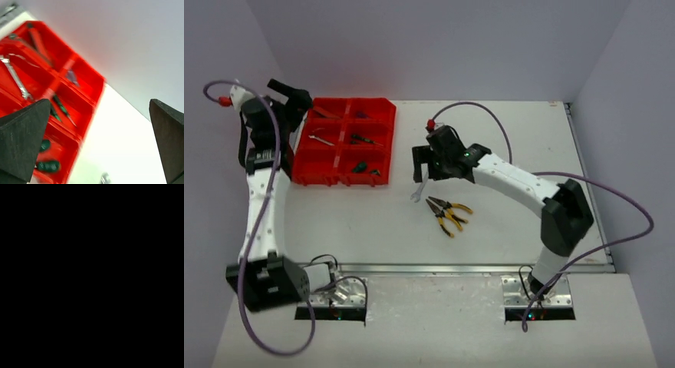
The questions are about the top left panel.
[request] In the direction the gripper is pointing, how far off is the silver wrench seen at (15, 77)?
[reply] 237 mm
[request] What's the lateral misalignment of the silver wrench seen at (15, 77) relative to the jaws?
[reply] 256 mm to the left
